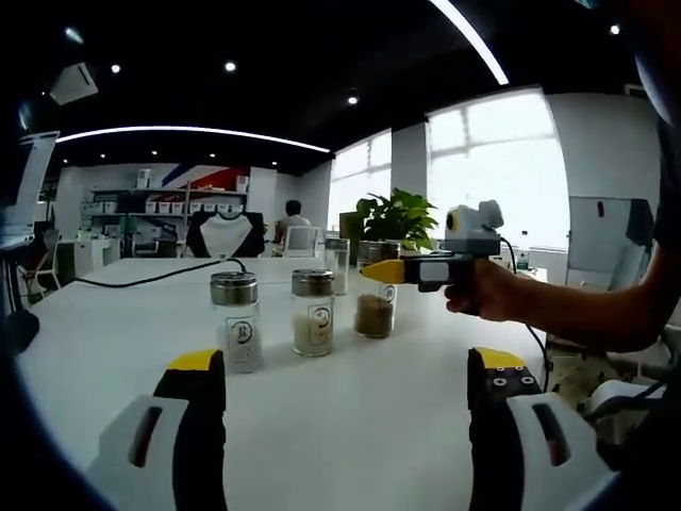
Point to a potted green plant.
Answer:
(396, 221)

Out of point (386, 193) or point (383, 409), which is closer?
point (383, 409)

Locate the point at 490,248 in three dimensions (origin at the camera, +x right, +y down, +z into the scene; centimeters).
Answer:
(17.7, -0.8, 23.9)

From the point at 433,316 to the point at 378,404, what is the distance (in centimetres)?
24.4

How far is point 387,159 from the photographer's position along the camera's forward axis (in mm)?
3211

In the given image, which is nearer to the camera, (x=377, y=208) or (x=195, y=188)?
(x=377, y=208)

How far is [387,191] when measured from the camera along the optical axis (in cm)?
321.2

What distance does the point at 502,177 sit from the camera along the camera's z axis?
1.815m

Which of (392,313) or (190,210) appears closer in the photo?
(392,313)

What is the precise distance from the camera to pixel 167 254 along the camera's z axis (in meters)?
3.238

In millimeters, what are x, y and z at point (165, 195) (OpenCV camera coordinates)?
(-3955, -1288, 3511)

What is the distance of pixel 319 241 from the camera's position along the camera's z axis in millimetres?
2686

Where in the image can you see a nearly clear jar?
[235, 319]

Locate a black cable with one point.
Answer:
(144, 281)

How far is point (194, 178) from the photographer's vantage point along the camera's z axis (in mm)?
3989

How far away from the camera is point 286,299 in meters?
0.420

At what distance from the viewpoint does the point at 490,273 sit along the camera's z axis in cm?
22.5

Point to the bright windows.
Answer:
(500, 171)

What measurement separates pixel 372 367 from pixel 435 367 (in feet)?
0.213

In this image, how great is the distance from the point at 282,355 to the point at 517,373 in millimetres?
210

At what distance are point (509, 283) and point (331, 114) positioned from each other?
147.77 inches
